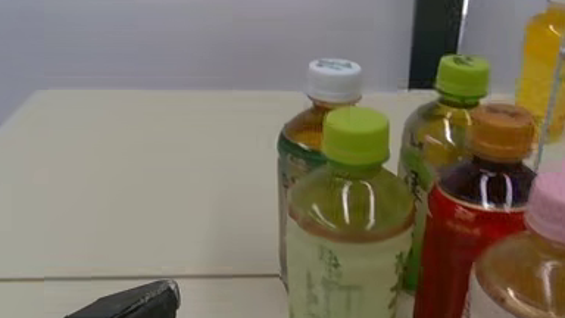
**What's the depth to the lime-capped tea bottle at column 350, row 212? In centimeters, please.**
It's roughly 26.4 cm from the lens.

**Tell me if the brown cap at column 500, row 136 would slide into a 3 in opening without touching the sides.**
yes

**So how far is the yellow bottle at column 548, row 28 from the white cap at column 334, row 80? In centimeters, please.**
Estimated: 35.3 cm.

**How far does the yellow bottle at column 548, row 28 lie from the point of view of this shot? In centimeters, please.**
Approximately 56.4 cm.

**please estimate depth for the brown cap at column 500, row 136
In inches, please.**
10.7 in.

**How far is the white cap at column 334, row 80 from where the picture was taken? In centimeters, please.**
Around 30.9 cm.

